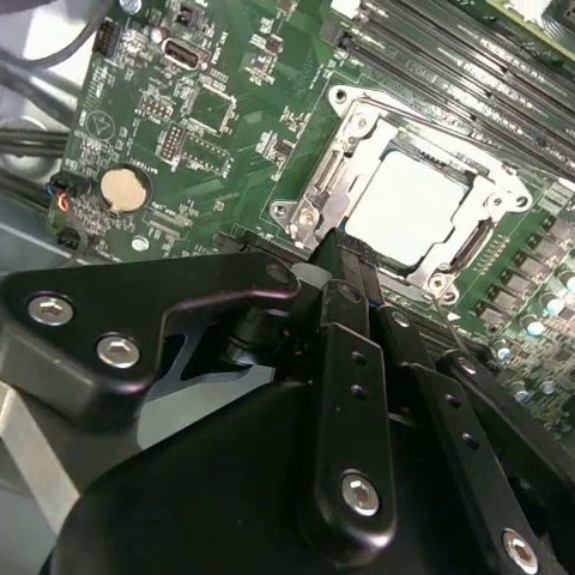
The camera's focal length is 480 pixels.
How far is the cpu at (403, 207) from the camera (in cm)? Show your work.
Actual size ≈ 4.4 cm
Edge pixels: (368, 184), (446, 236)
Size in pixels = √((446 - 368)² + (236 - 184)²) = 94 px
Depth = focal length · actual size / size in pixels = 480 · 4.4 / 94 = 22.5 cm
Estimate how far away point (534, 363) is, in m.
0.260
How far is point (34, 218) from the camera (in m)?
0.235
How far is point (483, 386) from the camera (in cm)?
11.6
